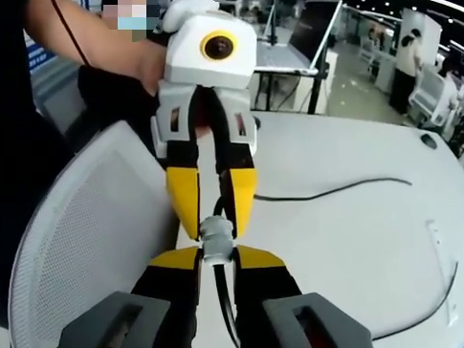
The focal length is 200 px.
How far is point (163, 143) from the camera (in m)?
0.145
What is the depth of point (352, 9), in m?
3.008
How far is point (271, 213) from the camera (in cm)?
34.4
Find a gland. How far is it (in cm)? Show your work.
Pixel: (217, 238)
Edge pixels: (202, 242), (233, 238)
Size in pixels = √((233 - 202)² + (242 - 238)²) = 31 px
True size ≈ 1.8 cm
Depth = focal length × true size / size in pixels = 200 × 1.8 / 31 = 11.6 cm
